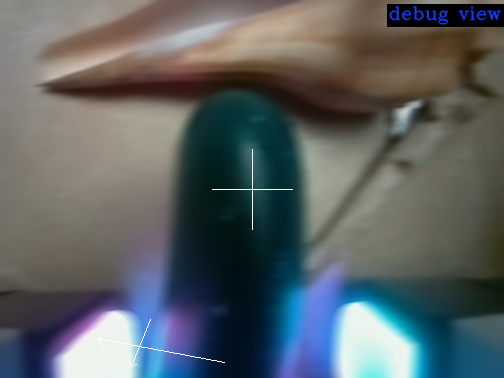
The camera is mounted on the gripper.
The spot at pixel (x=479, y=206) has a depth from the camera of 2.9in.
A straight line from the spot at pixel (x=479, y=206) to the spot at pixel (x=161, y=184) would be 3.0in long.
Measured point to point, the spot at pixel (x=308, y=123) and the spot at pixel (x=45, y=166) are 2.4in apart.
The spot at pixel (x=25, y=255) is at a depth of 2.5in.
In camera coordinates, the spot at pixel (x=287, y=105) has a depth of 2.7in.
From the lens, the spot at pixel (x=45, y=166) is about 2.5in away.
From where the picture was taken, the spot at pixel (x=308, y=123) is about 2.7in away.
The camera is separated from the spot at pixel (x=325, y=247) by 2.7in.
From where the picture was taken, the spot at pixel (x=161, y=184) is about 2.7in away.
